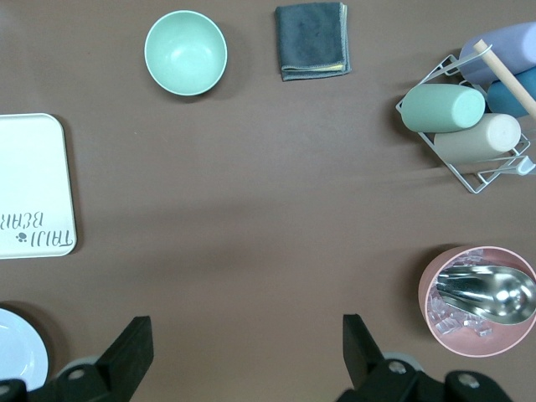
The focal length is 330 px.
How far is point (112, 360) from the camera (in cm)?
11.3
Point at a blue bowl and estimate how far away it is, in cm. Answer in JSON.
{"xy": [185, 43], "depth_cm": 56.5}
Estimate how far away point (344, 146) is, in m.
0.601
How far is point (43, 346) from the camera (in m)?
0.618
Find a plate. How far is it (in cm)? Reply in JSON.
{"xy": [36, 203], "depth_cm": 60.8}
